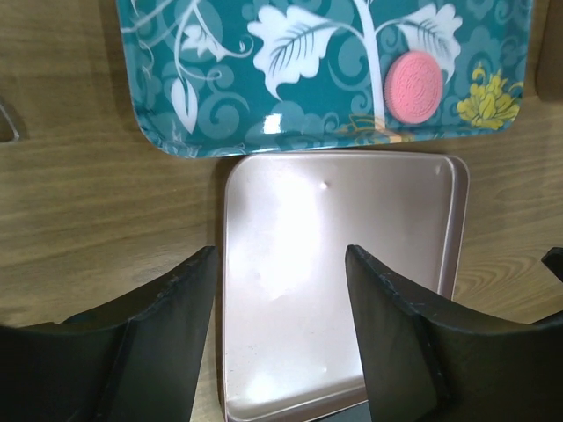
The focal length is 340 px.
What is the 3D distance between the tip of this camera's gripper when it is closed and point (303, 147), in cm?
6.4

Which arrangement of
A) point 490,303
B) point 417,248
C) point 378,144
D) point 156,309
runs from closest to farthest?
point 156,309
point 378,144
point 417,248
point 490,303

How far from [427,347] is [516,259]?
0.316m

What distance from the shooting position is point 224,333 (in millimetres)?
203

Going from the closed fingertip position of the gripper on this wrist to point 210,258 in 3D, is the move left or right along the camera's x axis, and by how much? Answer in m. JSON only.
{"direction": "left", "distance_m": 0.027}

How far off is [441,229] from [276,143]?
15.7 centimetres

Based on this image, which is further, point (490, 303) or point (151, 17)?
point (490, 303)

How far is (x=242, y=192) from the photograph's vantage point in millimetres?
191

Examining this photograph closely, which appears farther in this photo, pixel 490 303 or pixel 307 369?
pixel 490 303

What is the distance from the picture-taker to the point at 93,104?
0.154 metres

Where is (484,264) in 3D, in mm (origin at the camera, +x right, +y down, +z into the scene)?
(176, 44, 300)

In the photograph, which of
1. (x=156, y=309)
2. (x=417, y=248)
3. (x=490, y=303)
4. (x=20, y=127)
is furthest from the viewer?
(x=490, y=303)

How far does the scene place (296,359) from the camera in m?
0.233

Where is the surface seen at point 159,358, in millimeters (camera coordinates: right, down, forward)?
(-30, 35, 82)

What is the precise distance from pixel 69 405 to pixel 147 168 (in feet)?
0.430

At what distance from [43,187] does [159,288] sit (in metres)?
0.099

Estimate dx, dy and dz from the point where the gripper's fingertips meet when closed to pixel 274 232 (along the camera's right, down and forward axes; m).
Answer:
(-0.004, -0.006, 0.056)

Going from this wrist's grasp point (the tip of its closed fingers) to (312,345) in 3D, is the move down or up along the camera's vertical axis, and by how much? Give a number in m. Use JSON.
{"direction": "down", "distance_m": 0.074}

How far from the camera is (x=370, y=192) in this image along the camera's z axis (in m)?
0.229

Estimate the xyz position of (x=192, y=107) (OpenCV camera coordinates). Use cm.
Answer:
(-4.6, -5.2, 16.9)

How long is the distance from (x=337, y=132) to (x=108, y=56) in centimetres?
12.4

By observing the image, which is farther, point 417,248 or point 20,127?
point 417,248

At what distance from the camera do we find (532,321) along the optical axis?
1.166ft

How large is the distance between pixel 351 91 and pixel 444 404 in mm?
176

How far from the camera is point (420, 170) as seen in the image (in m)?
0.243

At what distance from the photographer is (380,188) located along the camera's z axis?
232 millimetres

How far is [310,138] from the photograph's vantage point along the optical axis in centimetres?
19.3
